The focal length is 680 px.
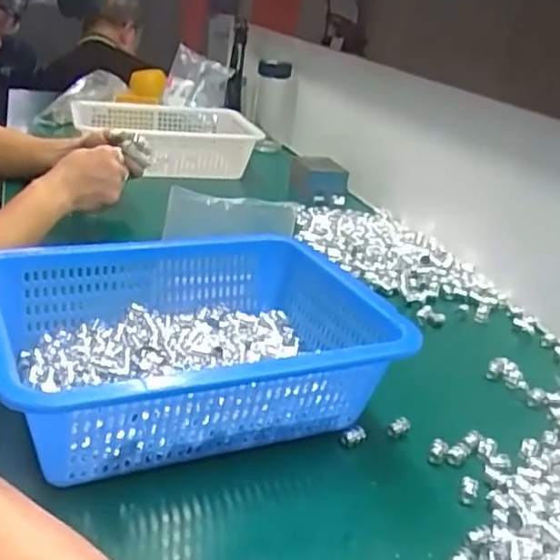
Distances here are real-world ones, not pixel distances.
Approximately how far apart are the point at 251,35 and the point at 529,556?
4.420 ft

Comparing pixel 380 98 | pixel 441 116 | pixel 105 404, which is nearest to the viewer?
pixel 105 404

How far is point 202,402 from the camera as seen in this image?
1.460 feet

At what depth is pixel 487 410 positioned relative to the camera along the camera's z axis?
0.616 m

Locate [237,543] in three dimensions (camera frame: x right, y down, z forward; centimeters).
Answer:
(-2.8, 17.3, 45.1)

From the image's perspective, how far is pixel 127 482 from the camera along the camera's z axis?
1.516ft

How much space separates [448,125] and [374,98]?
21.3 centimetres

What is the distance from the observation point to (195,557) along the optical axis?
17.79 inches

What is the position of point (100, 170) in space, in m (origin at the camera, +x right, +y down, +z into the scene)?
(-0.212, -0.130, 0.792)

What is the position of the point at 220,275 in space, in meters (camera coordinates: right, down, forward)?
(-0.058, -0.004, 0.657)

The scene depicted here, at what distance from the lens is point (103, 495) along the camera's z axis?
45.9cm

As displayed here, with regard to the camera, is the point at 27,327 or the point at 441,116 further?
the point at 441,116

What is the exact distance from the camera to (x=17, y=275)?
55.4cm

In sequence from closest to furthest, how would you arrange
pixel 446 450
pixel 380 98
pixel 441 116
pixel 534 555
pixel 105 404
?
pixel 105 404 → pixel 534 555 → pixel 446 450 → pixel 441 116 → pixel 380 98

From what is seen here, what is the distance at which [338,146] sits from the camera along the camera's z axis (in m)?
1.318

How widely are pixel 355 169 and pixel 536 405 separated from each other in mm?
742

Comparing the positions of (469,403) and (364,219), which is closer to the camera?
(469,403)

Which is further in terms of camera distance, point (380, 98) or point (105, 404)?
point (380, 98)

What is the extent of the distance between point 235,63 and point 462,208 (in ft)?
2.616

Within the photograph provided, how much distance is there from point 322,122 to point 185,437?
3.249 feet

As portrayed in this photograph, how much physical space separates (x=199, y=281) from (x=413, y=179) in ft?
1.925

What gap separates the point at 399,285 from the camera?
82.1cm

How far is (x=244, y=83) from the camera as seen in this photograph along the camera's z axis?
1.504 metres
